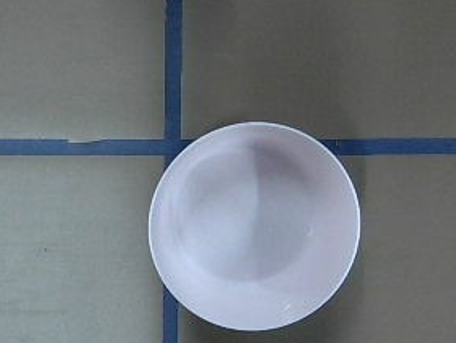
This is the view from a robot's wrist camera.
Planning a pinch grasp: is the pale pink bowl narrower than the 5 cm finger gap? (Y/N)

N

